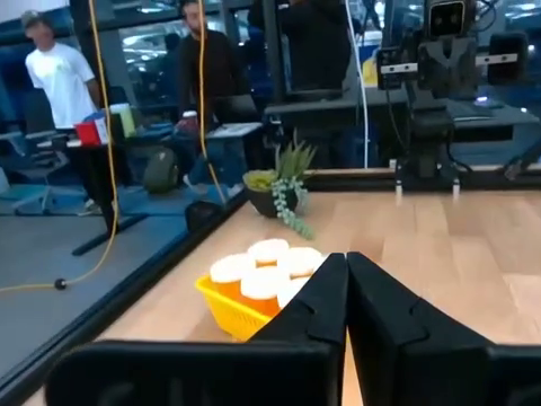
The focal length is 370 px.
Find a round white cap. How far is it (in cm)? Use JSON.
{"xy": [263, 282], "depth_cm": 33.3}
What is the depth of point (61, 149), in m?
2.335
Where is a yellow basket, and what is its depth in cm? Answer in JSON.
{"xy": [240, 320], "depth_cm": 33.4}
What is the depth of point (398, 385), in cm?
6.3
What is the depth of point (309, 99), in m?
1.150
